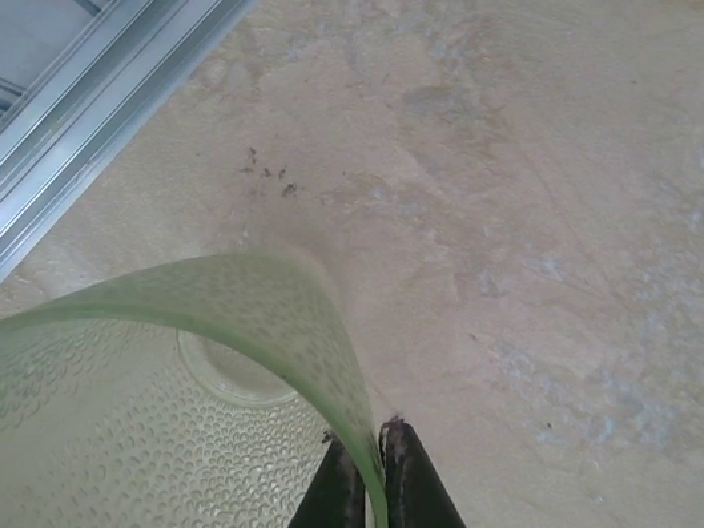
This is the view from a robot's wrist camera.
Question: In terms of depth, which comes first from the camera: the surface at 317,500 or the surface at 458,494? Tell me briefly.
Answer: The surface at 317,500, by the look of it.

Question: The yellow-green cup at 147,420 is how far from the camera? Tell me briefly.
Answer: Maybe 13.4 centimetres.

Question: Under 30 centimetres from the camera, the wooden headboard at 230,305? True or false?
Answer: I can't see the wooden headboard here.

